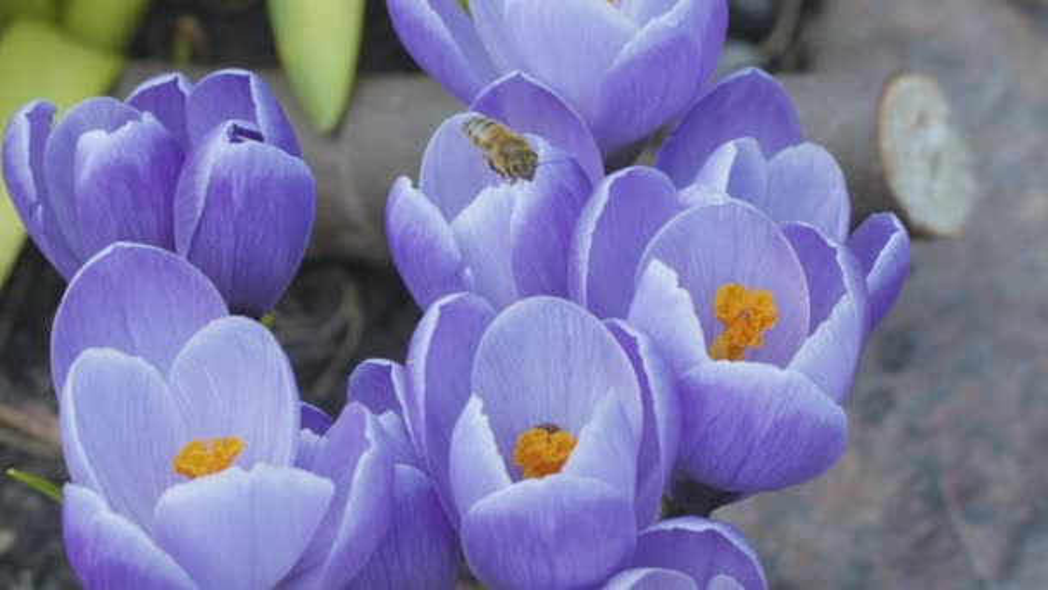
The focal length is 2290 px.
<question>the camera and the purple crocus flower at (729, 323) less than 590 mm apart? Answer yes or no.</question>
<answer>Yes.</answer>
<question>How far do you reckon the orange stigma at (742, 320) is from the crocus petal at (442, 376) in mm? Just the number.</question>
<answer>48</answer>
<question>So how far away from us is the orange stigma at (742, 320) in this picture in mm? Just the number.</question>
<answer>341</answer>
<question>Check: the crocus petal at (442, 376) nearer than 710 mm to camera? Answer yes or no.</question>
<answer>Yes.</answer>
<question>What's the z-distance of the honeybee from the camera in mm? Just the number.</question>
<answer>346</answer>
